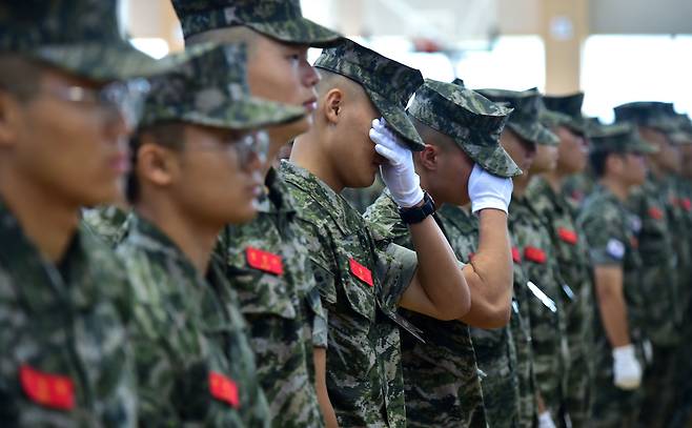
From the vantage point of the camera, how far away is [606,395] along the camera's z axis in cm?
1602

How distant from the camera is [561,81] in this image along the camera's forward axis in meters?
34.1

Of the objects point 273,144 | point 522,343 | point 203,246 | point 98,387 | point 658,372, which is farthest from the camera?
point 658,372

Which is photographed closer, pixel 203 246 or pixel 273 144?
pixel 203 246

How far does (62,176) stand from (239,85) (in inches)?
38.2

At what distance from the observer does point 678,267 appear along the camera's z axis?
18844mm

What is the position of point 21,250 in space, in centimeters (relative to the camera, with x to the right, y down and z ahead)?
(-48, 6, 389)

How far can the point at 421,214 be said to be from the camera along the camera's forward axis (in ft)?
24.3

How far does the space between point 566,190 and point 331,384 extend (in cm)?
1484

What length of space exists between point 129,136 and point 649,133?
1539 centimetres

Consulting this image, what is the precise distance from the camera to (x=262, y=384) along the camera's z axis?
5.54 meters

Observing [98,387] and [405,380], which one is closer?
[98,387]

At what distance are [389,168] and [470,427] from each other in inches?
48.5

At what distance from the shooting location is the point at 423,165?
845 centimetres

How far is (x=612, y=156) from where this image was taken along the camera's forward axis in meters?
16.7

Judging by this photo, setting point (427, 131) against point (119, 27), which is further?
point (427, 131)

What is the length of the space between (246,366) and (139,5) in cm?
2830

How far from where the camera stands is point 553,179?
13.4 m

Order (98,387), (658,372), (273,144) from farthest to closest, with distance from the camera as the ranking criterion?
1. (658,372)
2. (273,144)
3. (98,387)

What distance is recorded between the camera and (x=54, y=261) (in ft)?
13.5

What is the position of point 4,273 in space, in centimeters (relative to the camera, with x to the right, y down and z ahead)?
(-50, 9, 383)

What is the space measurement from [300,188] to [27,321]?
9.91 feet

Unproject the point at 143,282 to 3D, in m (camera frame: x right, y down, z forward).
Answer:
(-0.35, 0.12, 4.56)
